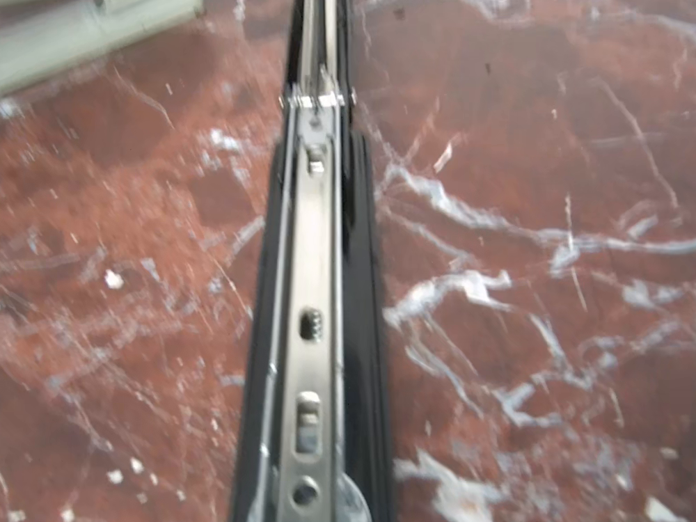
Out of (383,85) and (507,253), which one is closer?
(507,253)

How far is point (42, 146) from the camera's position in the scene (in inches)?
8.07

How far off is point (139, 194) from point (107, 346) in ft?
0.209

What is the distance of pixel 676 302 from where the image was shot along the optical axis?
5.77 inches

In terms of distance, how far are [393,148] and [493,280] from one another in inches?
2.62

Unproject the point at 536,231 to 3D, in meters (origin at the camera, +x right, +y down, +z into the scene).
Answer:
(0.062, -0.008, 0.165)

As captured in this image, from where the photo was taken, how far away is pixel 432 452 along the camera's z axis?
122mm

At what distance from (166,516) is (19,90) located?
0.703 feet

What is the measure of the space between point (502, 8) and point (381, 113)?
0.294 ft

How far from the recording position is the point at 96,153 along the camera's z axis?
0.200 metres

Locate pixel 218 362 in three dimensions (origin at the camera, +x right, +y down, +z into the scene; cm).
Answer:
(-4.0, 2.9, 14.0)

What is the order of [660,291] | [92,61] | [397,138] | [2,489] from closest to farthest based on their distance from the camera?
[2,489]
[660,291]
[397,138]
[92,61]

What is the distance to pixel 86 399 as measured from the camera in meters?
0.135

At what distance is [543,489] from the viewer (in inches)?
4.57

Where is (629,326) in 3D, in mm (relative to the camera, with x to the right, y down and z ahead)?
(82, 19, 142)

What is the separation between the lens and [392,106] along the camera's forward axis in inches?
8.14

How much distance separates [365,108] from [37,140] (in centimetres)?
14.4

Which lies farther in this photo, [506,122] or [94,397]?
[506,122]

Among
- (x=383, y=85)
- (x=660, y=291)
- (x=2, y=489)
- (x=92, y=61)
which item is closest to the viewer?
(x=2, y=489)

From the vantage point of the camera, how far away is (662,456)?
0.395 ft

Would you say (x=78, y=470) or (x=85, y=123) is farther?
(x=85, y=123)

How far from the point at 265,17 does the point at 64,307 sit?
17.2 centimetres

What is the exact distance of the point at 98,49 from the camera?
0.794 feet
